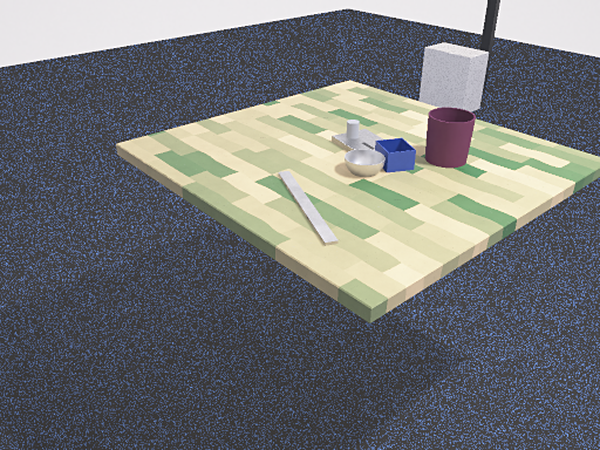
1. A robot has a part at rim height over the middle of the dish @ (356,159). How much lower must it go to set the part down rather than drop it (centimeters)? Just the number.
2.9
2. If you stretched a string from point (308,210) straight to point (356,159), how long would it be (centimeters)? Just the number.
24.0
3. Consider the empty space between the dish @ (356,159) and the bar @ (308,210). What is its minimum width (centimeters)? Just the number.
11.4
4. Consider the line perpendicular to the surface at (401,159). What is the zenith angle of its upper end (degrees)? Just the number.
90
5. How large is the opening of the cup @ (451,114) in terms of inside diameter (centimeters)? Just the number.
9.1
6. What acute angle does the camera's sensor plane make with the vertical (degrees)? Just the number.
31
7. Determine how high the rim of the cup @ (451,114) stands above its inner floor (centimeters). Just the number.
9.7
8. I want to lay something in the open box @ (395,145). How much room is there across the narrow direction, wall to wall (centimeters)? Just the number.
5.8
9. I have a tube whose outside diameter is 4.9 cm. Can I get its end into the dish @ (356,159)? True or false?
True.
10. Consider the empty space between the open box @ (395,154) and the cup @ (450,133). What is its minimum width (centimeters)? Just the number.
4.3
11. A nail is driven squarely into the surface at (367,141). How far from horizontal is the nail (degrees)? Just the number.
89
